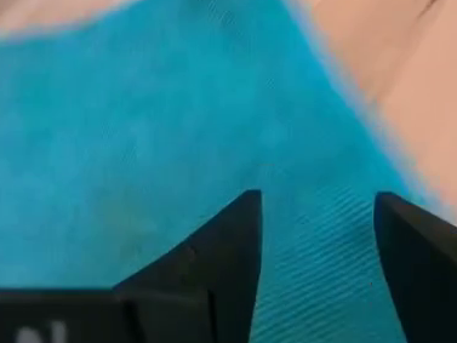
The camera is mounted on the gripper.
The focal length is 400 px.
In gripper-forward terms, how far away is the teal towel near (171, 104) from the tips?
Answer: 5.1 centimetres
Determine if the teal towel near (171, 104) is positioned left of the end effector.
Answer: yep
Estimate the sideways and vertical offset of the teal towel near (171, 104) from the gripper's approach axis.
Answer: left 5.0 centimetres and up 2.0 centimetres
